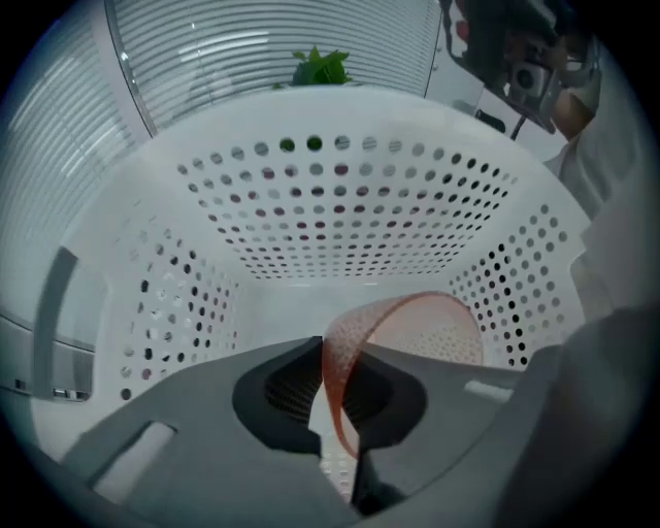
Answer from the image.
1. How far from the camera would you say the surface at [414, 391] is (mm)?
49mm
